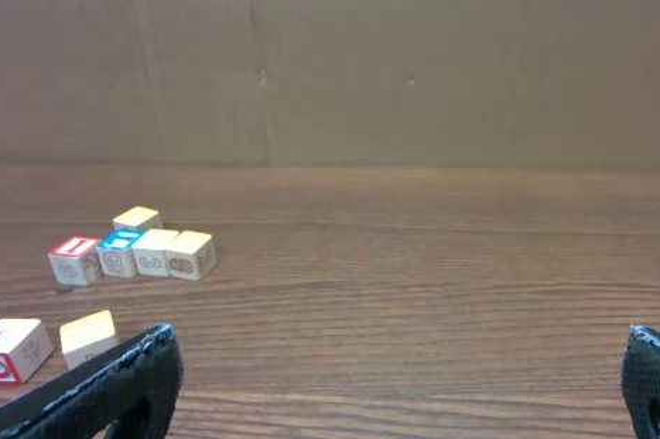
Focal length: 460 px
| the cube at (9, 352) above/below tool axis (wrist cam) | down: 15 centimeters |
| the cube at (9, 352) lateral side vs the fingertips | left |
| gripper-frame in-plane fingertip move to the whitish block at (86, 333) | left: 21 centimeters, down: 15 centimeters |
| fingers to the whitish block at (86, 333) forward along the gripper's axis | 16 centimeters |
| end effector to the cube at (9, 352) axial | 15 centimeters |
